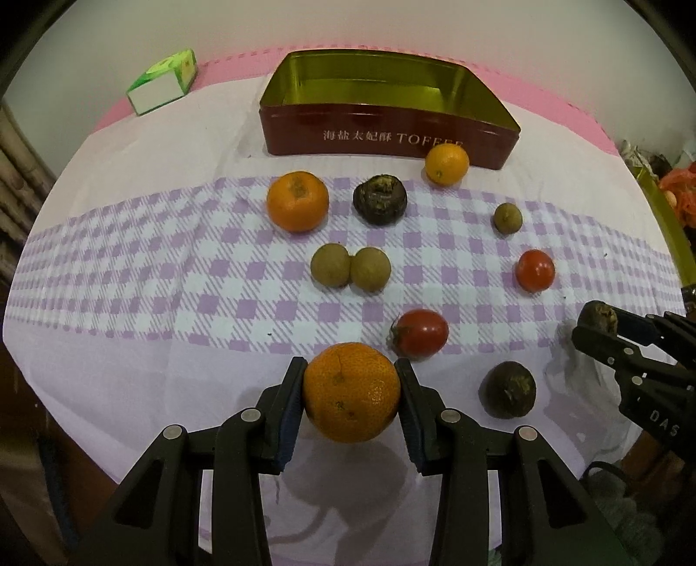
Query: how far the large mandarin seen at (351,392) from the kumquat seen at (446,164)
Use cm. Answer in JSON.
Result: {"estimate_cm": 17.6}
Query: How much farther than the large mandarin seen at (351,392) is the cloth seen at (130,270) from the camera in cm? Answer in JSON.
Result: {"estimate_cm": 7.3}
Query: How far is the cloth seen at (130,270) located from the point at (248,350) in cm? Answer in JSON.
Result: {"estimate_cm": 13.2}
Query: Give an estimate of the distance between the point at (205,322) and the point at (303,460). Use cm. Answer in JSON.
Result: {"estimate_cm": 9.9}
